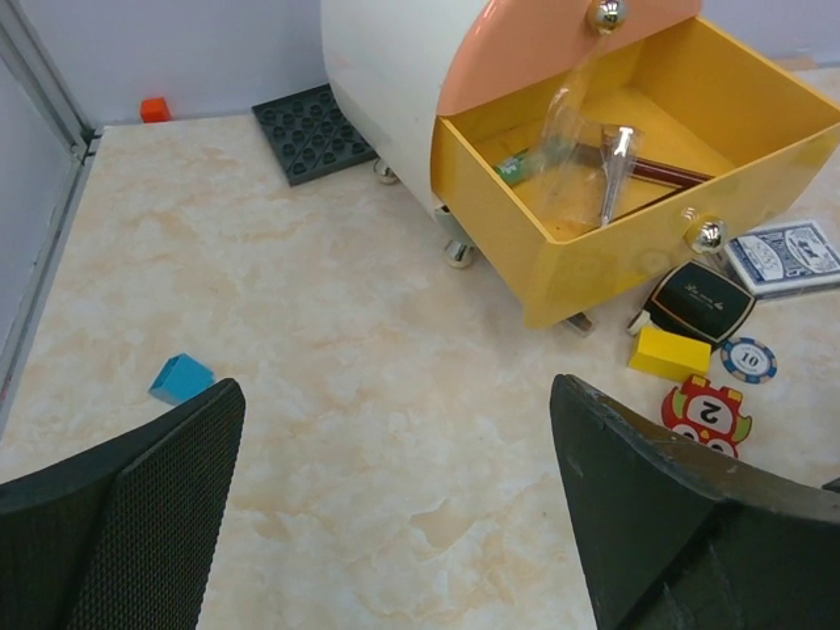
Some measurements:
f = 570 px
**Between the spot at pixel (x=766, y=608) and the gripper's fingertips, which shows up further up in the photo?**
the gripper's fingertips

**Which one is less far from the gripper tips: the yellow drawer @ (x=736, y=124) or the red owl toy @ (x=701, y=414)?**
the red owl toy

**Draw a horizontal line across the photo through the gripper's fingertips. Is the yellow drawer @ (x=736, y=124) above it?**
yes

